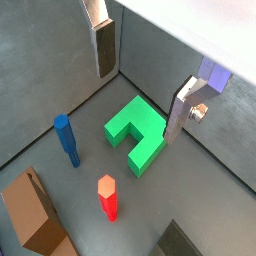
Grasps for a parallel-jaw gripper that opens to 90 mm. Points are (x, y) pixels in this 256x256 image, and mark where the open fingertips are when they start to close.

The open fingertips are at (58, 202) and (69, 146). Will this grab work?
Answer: No

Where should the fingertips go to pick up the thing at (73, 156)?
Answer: [[53, 145], [79, 129]]

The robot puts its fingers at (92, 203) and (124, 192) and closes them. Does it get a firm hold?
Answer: Yes

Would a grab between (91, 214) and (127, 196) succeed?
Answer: Yes

